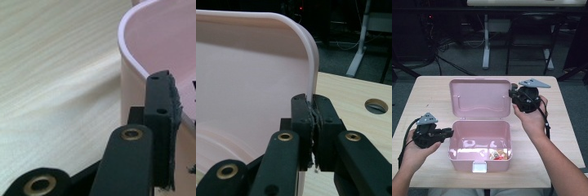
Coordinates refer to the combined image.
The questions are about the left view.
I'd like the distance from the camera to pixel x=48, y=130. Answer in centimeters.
Roughly 24.1cm
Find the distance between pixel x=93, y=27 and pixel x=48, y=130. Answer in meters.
Roughly 0.122m
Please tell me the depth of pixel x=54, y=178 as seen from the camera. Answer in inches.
Roughly 2.6in
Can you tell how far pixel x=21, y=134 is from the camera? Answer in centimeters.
Roughly 24.1cm
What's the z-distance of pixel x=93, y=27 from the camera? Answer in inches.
Roughly 11.6in
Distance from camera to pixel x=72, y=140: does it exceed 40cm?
No
